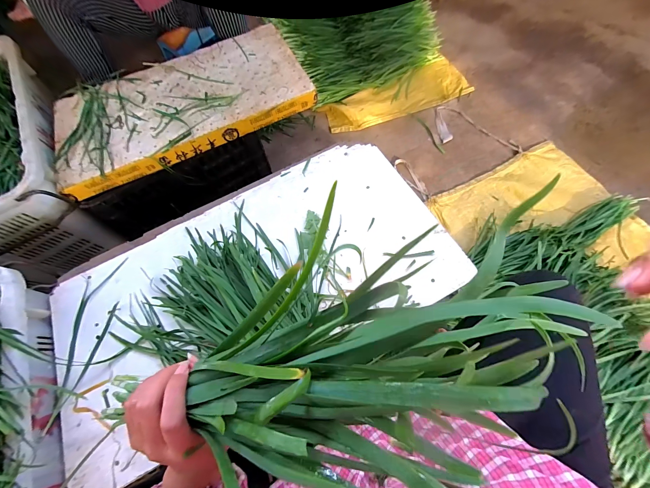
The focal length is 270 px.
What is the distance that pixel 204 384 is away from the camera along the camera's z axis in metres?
0.182

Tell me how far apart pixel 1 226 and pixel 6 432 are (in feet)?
1.520

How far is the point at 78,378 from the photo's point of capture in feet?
1.490

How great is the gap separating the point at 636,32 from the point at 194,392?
1707mm

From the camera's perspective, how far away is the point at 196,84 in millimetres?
717

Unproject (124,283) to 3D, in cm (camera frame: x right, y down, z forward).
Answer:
(-37.7, 7.4, 51.7)

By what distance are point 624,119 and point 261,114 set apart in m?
1.120

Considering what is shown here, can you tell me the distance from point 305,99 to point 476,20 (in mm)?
1007

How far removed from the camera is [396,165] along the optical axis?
0.910 meters

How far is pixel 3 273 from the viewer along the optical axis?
45.9cm

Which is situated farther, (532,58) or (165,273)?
(532,58)

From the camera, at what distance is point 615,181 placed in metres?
0.802

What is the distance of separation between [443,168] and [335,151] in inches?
17.77

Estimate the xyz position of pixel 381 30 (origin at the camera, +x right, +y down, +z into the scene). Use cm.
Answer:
(20.7, -78.7, 101.2)

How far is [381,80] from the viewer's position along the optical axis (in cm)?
104.2

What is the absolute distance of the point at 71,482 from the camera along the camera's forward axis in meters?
0.386

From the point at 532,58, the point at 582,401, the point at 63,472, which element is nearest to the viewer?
the point at 582,401

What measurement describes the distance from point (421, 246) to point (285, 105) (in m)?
0.465

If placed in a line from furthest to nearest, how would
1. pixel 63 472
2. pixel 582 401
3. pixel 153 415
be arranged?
pixel 63 472 → pixel 582 401 → pixel 153 415

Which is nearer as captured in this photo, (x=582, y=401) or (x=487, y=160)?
(x=582, y=401)

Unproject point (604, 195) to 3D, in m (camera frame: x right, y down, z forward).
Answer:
(0.795, -0.138, 0.782)

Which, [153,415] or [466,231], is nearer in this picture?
[153,415]

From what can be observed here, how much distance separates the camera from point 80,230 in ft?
2.313
